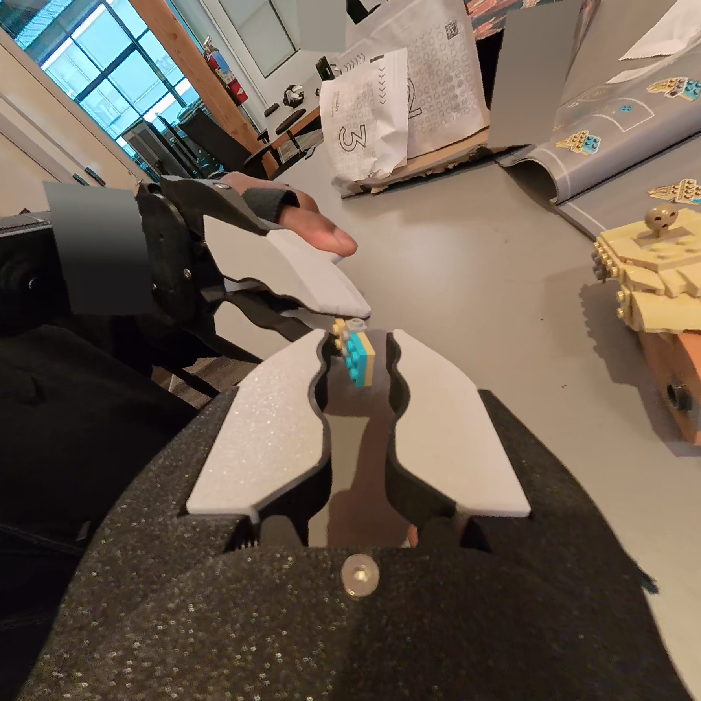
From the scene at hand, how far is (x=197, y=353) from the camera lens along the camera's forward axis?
397 mm

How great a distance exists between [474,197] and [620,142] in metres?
0.12

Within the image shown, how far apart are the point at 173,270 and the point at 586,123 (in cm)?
29.4

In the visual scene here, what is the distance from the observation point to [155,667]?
0.132 ft

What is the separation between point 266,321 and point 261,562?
132 millimetres

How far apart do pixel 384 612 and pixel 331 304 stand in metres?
0.11

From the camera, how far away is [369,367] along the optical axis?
0.406 feet

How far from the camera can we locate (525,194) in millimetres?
272

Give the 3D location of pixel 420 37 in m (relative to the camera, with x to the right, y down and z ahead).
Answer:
(0.071, -0.318, 0.329)

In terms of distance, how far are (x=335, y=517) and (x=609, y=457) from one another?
144mm

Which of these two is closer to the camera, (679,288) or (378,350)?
(679,288)

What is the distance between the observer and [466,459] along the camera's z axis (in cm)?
7.2

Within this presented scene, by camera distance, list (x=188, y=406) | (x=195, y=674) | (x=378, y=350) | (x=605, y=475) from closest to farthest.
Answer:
1. (x=195, y=674)
2. (x=605, y=475)
3. (x=378, y=350)
4. (x=188, y=406)

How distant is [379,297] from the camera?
292 millimetres

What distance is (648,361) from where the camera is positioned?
0.15m

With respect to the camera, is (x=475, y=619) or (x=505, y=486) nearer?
(x=475, y=619)

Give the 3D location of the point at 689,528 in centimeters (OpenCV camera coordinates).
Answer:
(12.6, 6.7, 11.3)

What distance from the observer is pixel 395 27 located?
33.6 centimetres

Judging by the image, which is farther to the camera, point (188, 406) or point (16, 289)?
point (188, 406)

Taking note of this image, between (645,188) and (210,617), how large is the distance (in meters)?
0.30

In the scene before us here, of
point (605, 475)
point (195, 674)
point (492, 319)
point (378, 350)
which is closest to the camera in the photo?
point (195, 674)

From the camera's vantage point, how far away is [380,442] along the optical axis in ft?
0.66

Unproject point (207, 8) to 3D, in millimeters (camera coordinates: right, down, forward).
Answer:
(-2124, -5041, 4867)
